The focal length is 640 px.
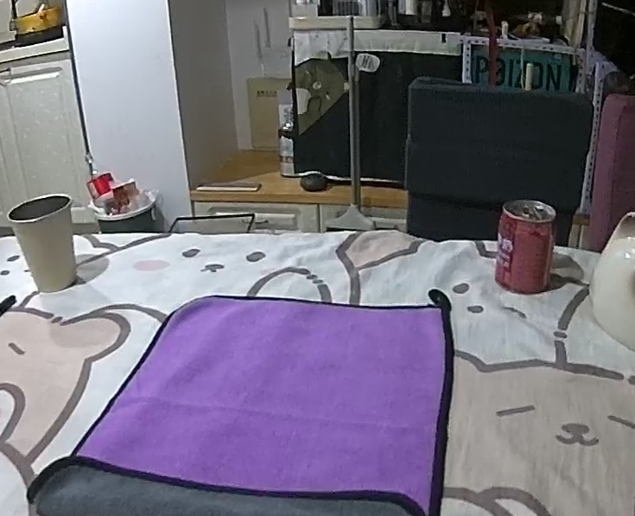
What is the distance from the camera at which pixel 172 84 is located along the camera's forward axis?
2295 mm

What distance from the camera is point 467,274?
73.0 centimetres

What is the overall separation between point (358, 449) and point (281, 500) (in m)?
0.08

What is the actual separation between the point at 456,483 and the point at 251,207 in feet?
6.77

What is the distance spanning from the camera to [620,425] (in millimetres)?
487

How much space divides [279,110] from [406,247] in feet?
6.20

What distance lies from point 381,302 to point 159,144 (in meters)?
1.93

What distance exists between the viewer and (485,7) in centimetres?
214.2

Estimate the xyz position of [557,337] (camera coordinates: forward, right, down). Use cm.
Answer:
(60.8, 24.0, 7.3)

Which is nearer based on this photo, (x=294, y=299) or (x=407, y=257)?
(x=294, y=299)

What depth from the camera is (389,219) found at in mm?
2280

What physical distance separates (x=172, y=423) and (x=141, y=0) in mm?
2049

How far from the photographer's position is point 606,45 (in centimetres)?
185.8

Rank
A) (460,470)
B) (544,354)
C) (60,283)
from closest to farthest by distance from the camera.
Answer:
(460,470) → (544,354) → (60,283)

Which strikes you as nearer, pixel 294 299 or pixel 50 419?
pixel 50 419

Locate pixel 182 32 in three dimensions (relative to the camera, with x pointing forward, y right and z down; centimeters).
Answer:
(229.1, -49.8, -86.5)

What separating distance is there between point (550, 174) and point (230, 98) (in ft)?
5.96

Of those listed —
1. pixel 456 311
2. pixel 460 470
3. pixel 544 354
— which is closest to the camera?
pixel 460 470

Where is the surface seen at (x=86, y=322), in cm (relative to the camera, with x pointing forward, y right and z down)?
(67.4, -25.4, 6.5)

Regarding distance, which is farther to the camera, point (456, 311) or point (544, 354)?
point (456, 311)

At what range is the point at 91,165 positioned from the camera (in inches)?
98.50

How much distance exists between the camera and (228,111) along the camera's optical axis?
2.80 meters

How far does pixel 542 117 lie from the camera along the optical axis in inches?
48.44
